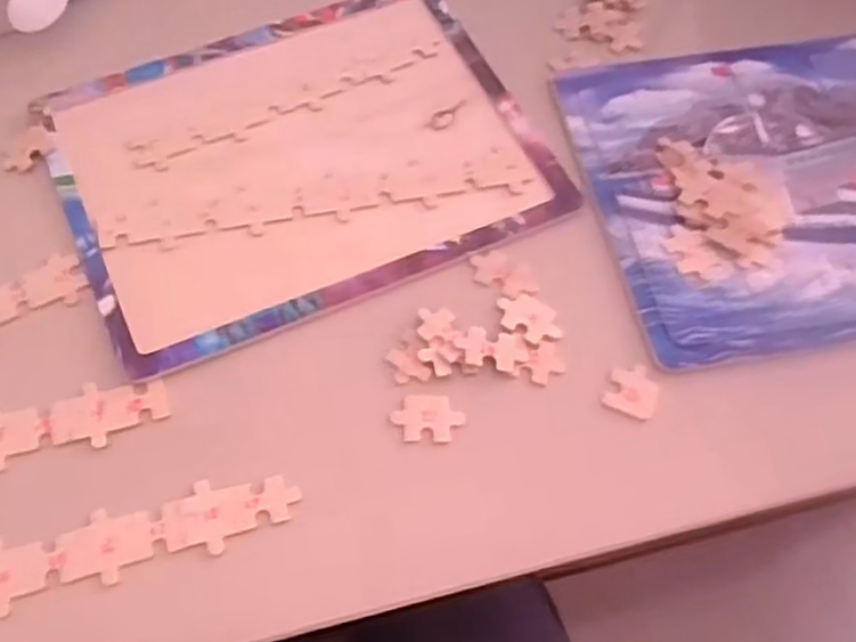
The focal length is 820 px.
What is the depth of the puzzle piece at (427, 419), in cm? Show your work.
Opposite edges: (389, 418), (466, 420)
Physical size ≈ 4.2 cm
Apparent size = √((466 − 389)² + (420 − 418)²) = 77 px
Distance = focal length × physical size / apparent size = 820 × 4.2 / 77 = 44.7 cm
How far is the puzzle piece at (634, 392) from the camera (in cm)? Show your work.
Opposite edges: (604, 392), (656, 410)
Physical size ≈ 3.1 cm
Apparent size = √((656 − 604)² + (410 − 392)²) = 55 px
Distance = focal length × physical size / apparent size = 820 × 3.1 / 55 = 46.2 cm
